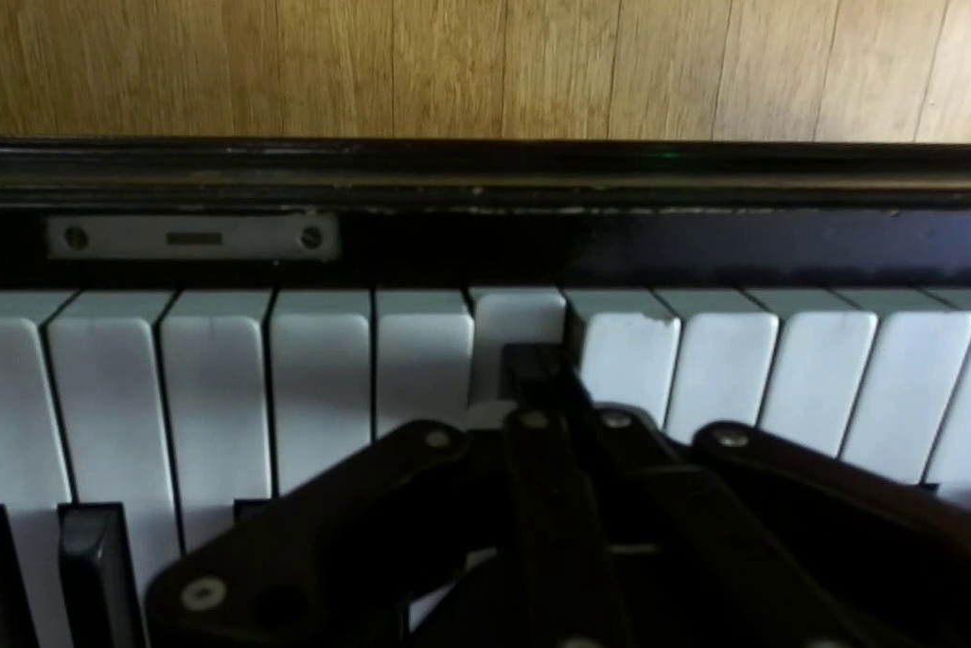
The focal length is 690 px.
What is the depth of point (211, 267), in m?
0.168
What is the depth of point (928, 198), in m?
0.176
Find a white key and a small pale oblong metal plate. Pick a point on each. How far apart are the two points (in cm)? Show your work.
White key: at (926, 331), depth ≈ 16.3 cm
Small pale oblong metal plate: at (299, 236), depth ≈ 16.7 cm
Gap across the image ≈ 14.9 cm
Depth gap = 16.7 - 16.3 = 0.4 cm
Distance = √(gap across the image² + depth gap²) = √(14.9² + 0.4²) = 14.9 cm
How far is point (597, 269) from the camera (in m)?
0.175
